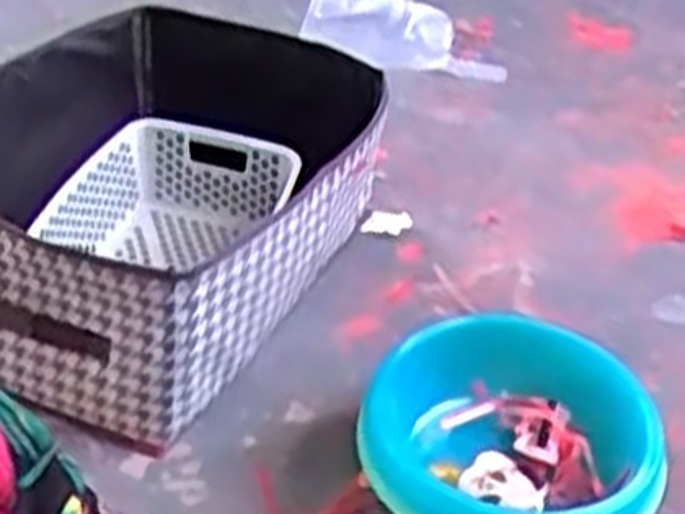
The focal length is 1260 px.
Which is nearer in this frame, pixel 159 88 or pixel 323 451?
pixel 323 451

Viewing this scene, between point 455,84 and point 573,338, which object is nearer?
point 573,338

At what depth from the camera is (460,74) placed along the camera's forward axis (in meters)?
1.89

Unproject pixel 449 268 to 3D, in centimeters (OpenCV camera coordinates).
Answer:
(12.1, 1.3, 142.3)

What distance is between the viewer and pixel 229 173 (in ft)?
4.60

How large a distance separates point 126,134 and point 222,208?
13.4cm

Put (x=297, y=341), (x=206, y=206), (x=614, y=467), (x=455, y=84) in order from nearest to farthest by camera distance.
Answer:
(x=614, y=467) → (x=297, y=341) → (x=206, y=206) → (x=455, y=84)

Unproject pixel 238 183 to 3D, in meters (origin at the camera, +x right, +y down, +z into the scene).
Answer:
(-0.116, -0.082, 1.404)

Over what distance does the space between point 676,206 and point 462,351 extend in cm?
46.8

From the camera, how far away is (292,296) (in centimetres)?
121.2

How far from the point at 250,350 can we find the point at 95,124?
1.135 feet

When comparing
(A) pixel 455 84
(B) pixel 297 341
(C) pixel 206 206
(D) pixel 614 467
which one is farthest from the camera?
(A) pixel 455 84

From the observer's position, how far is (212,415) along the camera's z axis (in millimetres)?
1157

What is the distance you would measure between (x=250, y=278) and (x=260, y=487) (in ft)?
0.62

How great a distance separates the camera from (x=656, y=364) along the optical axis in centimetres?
125.9

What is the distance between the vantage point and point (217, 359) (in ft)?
3.68

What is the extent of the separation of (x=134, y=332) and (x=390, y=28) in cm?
102.8

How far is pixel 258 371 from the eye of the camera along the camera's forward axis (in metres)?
1.21

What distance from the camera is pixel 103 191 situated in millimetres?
1391

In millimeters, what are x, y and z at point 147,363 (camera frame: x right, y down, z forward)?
(-164, 89, 1059)

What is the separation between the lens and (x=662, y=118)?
1793mm

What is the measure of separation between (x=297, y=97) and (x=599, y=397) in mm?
495

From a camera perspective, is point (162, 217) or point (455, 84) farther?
point (455, 84)
